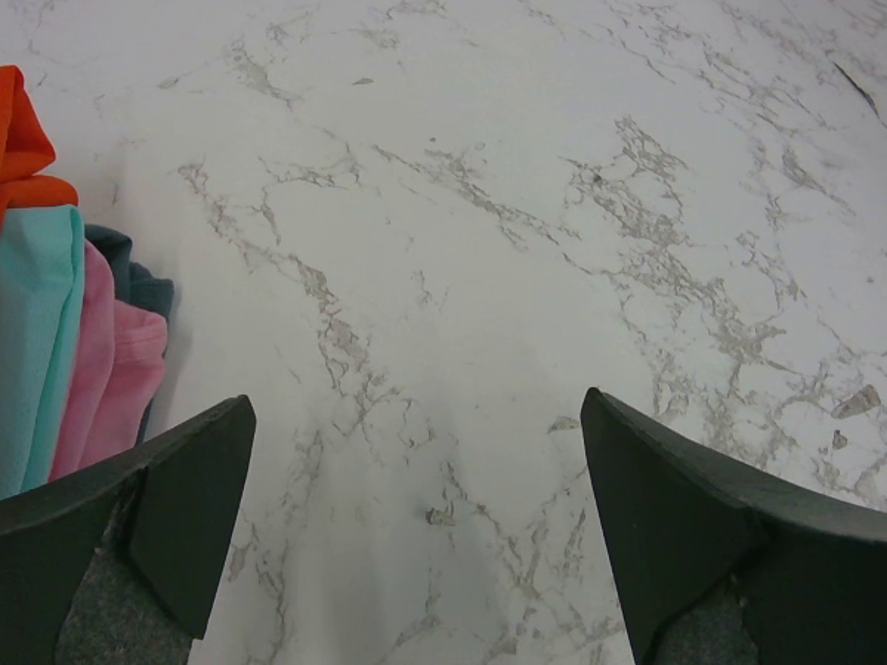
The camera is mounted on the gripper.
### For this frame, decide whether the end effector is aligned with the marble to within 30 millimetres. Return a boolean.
False

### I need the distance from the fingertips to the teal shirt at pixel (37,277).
About 126 millimetres

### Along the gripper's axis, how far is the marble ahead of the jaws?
About 150 millimetres

